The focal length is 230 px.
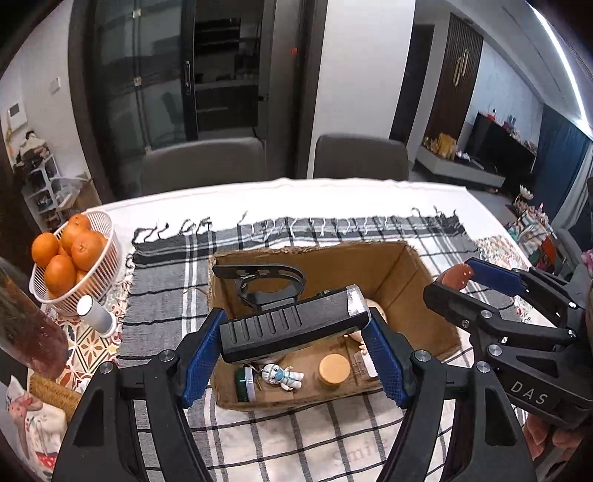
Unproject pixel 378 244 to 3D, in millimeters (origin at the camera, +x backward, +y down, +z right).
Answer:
(-250, -9, 97)

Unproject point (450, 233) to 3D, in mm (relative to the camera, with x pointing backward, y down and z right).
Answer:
(-530, -53, 440)

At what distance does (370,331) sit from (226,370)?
6.15 inches

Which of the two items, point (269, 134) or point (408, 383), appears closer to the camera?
point (408, 383)

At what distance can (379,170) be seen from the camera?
710mm

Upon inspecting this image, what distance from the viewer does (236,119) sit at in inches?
106.18

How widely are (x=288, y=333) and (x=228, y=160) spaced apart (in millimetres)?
577

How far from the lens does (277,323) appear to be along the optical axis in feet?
0.32

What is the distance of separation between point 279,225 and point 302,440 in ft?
1.31

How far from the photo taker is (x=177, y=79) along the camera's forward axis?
0.92m

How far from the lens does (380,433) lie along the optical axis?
22.4cm

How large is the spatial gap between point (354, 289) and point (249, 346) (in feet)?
0.18

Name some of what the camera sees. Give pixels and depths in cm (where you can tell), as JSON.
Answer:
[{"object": "white cylinder", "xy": [96, 311]}, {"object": "clamp mount", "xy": [292, 320], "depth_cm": 9.9}, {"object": "green-capped jar", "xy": [244, 382], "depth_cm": 22.1}, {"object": "open cardboard box", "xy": [411, 281], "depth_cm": 25.8}]

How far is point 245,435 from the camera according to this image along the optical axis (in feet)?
0.71

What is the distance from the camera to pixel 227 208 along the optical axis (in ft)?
1.70

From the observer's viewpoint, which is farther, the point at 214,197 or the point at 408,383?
the point at 214,197

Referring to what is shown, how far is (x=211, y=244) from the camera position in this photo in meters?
0.43
